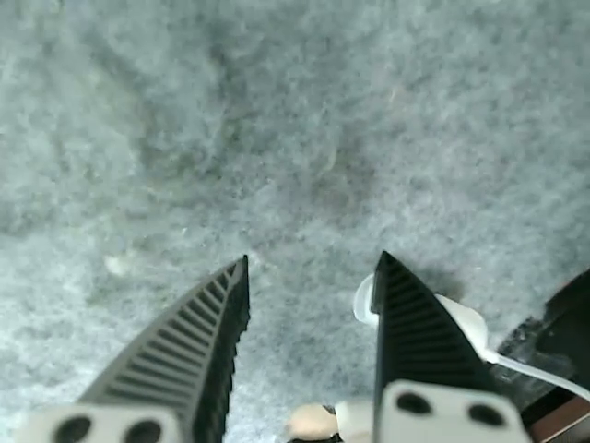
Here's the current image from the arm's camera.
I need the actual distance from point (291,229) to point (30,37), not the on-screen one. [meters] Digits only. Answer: 0.089
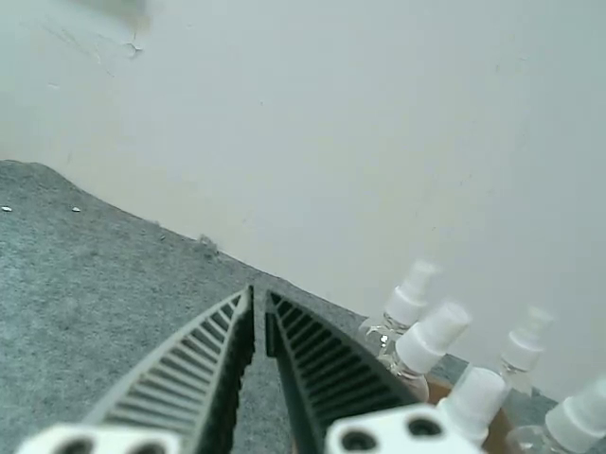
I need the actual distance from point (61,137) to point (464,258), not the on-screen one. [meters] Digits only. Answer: 0.476
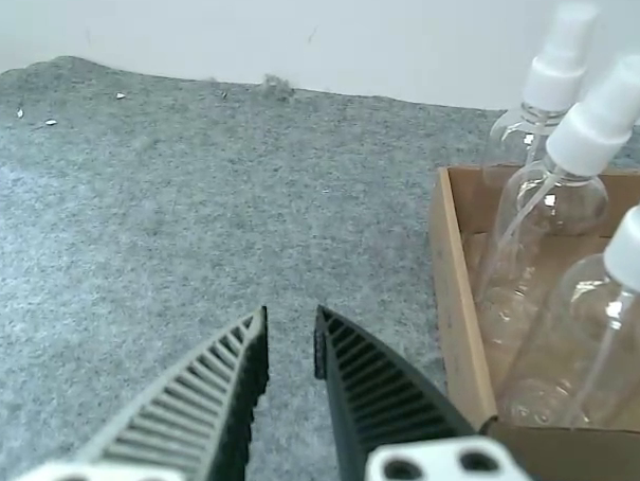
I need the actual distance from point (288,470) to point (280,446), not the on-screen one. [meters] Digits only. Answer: 0.011
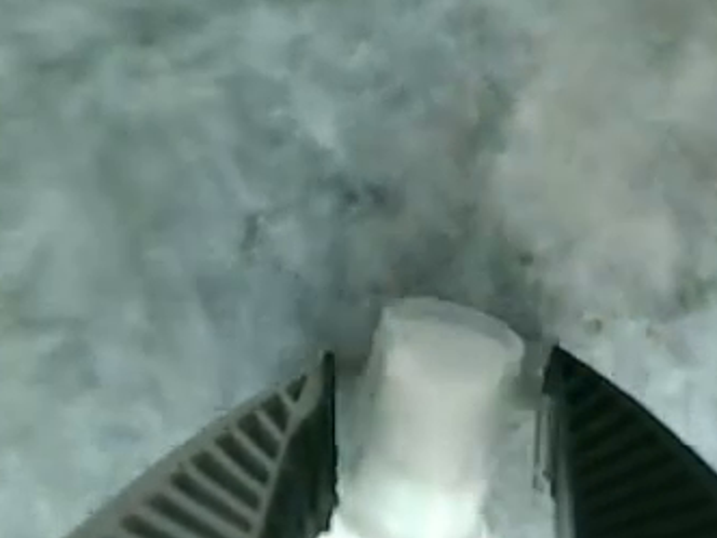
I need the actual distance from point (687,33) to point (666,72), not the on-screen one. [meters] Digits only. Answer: 0.006
